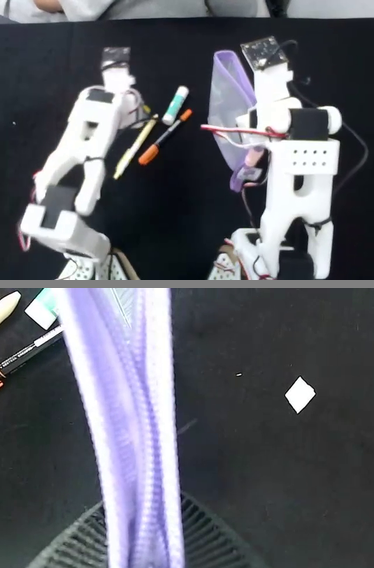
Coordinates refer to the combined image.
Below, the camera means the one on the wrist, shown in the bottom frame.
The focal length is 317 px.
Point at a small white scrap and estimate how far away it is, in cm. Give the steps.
Location: (299, 394)
Edge pixels: (290, 404), (308, 384)
Size in pixels = sqrt((308 - 290)^2 + (404 - 384)^2) = 27 px
Physical size ≈ 2.4 cm
Distance = focal length * physical size / size in pixels = 317 * 2.4 / 27 = 28.2 cm
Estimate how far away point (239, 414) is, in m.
0.27
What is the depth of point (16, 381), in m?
0.26
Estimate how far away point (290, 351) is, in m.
0.27
